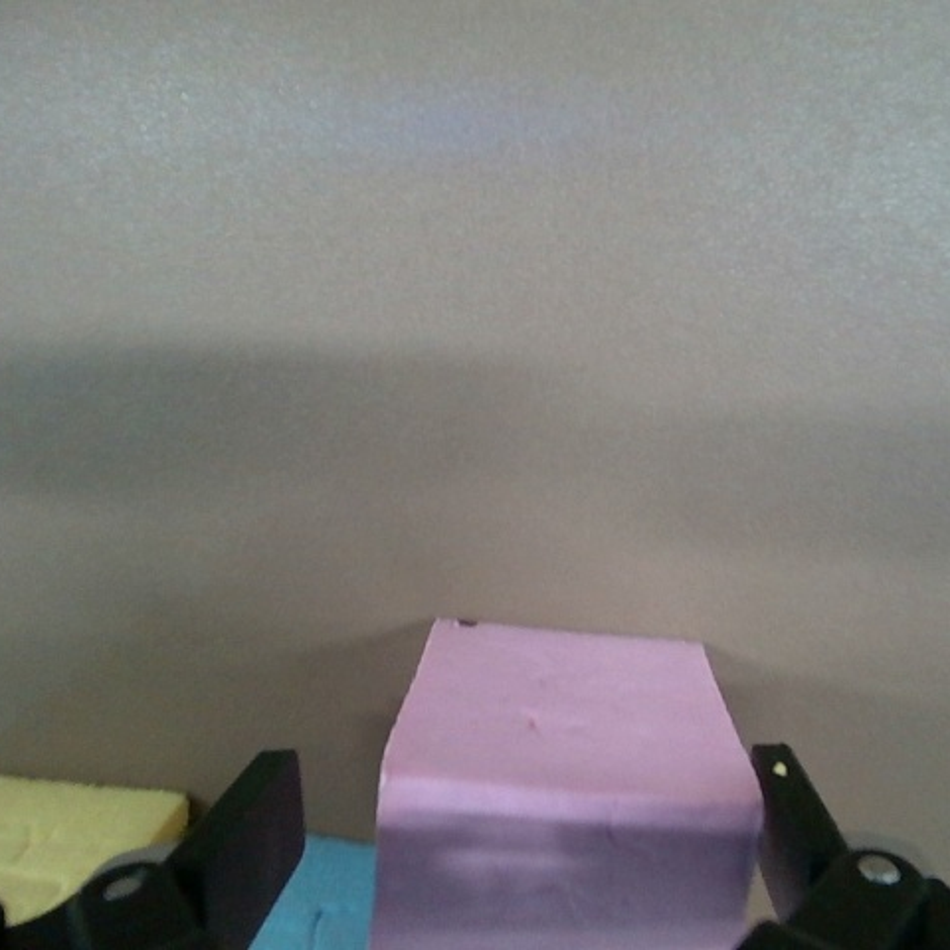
Which horizontal direction does the light blue block located at (321, 911) take toward the pink block located at (570, 806) in this image, right or left?
Options: left | right
right

Should the gripper be moved down or up in the picture so that it moves away from the light blue block located at (321, 911)?
Options: down | up
up

